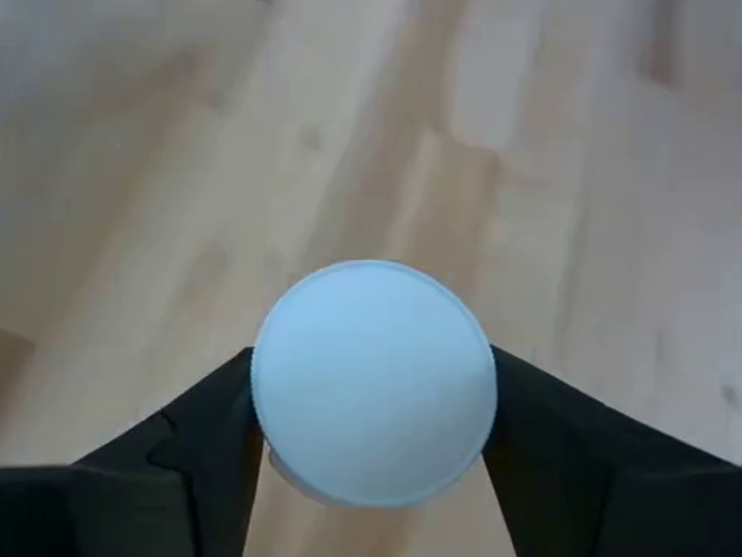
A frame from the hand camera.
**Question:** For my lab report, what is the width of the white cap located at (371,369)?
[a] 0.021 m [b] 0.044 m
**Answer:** [b]

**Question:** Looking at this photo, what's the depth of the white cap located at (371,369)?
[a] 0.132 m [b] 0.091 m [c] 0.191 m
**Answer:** [b]

